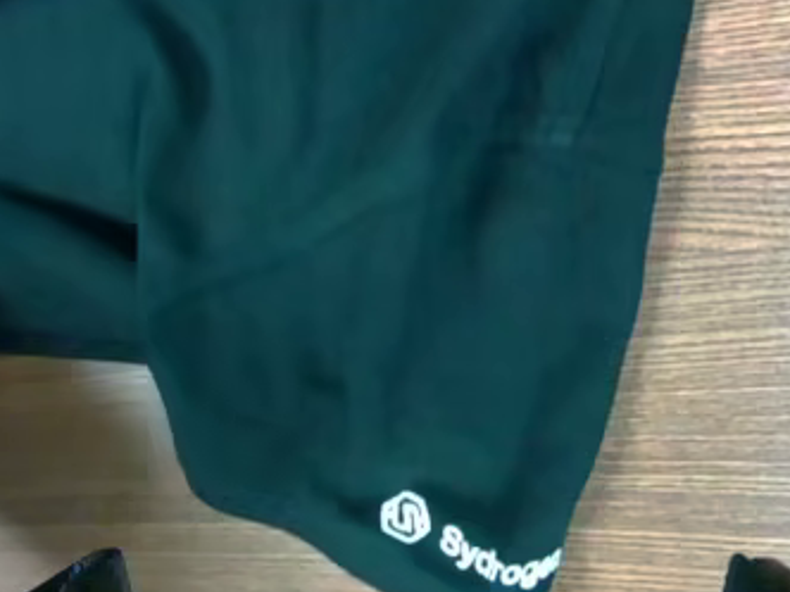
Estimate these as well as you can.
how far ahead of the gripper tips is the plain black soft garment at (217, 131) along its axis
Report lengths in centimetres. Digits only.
19.3
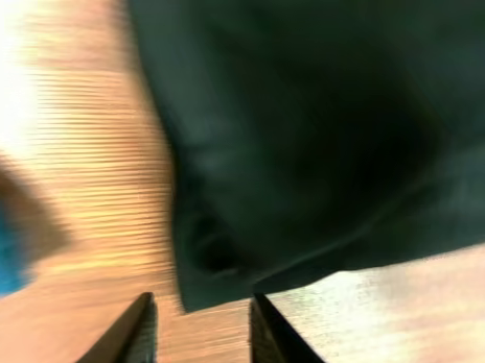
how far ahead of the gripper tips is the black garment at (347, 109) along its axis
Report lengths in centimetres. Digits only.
10.3
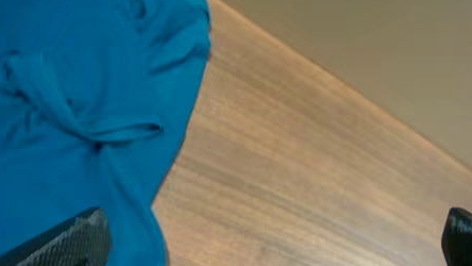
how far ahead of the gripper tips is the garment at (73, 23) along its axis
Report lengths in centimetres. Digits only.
28.3
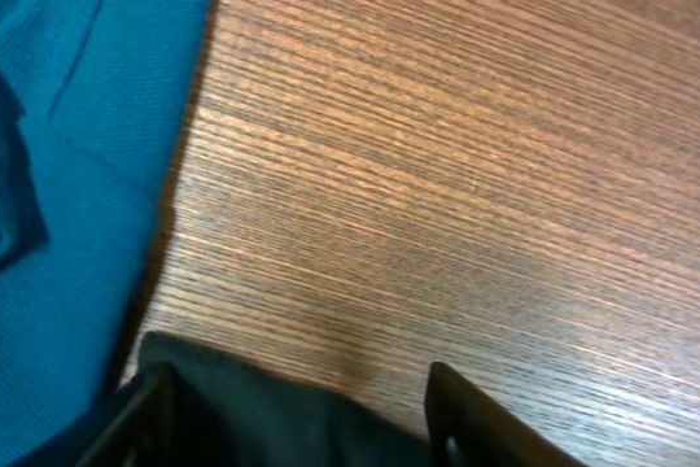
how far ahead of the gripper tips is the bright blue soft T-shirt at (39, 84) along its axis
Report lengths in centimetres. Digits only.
3.3
